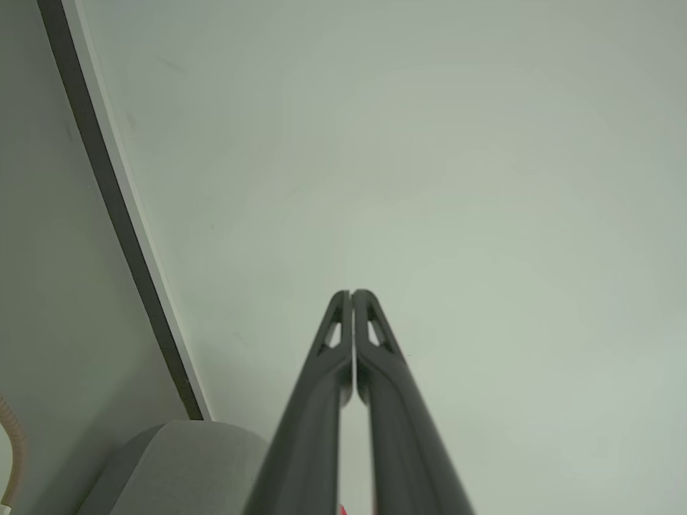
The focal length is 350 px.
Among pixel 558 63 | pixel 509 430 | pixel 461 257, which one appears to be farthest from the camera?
pixel 509 430

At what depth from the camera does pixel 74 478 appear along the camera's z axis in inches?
22.12

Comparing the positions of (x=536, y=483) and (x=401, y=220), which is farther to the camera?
(x=536, y=483)

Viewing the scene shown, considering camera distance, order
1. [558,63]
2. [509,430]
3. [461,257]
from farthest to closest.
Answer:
1. [509,430]
2. [461,257]
3. [558,63]

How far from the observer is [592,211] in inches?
24.43

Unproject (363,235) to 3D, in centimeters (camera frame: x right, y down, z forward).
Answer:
(3.9, -4.1, 67.1)

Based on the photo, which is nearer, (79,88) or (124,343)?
(79,88)

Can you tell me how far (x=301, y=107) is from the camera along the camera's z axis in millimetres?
576

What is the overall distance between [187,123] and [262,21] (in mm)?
202

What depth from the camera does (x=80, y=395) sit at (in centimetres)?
58.8

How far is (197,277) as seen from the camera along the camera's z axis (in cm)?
73.6

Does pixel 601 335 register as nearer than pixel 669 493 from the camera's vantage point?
Yes

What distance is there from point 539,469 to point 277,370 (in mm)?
810

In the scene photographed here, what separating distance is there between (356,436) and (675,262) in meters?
0.766

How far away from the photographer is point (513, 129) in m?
0.572

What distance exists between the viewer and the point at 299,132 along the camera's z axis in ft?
1.951

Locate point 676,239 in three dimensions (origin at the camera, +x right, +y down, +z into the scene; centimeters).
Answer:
(62.5, -3.4, 62.8)

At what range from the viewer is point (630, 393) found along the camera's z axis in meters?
0.803

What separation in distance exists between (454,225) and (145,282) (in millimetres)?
644

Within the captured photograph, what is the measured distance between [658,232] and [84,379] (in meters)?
1.078

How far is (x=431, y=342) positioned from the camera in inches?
30.56

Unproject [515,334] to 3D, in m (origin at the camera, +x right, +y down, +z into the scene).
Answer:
(0.379, 0.169, 0.753)

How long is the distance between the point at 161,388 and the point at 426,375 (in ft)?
2.097
